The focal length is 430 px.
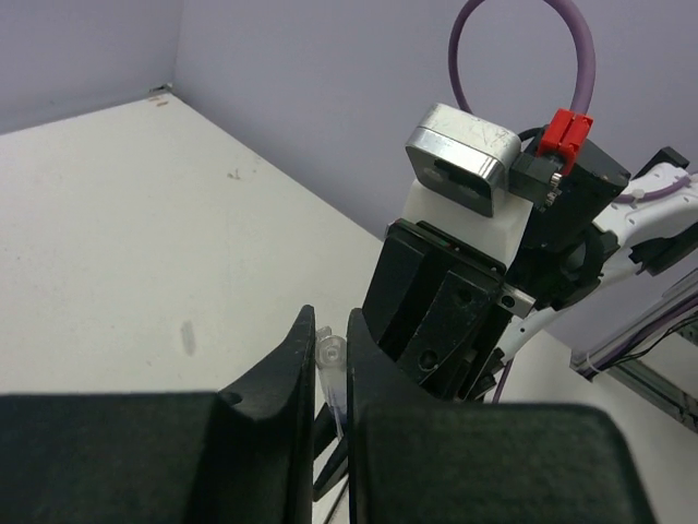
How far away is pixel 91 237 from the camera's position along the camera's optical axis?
58.1 centimetres

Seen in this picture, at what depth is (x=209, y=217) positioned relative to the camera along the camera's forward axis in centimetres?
69.7

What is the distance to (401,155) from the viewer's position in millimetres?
783

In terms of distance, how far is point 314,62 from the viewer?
76.8cm

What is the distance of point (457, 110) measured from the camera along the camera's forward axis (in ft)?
0.557

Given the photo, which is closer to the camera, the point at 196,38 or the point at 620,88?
the point at 620,88

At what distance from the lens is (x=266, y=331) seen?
59.3 cm

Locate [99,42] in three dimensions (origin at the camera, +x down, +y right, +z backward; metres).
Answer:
(-0.386, -0.443, -0.727)

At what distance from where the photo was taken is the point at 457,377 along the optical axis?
0.715 feet

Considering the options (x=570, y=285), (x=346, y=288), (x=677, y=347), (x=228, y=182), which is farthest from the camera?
(x=677, y=347)

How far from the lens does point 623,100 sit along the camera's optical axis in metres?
0.592

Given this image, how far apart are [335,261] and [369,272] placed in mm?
65

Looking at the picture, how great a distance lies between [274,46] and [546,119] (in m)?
0.501

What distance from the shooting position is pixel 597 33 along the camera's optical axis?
567mm

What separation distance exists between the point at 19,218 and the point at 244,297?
310 millimetres

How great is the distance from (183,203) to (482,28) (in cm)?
53.7

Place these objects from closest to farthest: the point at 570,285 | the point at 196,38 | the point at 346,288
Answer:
the point at 570,285 → the point at 346,288 → the point at 196,38

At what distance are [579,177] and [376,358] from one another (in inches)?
7.10

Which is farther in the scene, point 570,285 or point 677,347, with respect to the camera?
point 677,347

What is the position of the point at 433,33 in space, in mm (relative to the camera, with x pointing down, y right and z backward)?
(-363, 122, -660)

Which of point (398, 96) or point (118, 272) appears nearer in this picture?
point (118, 272)

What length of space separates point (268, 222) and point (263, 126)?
0.258 metres

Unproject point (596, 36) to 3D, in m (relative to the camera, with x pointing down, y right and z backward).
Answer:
(-0.310, 0.325, -0.569)
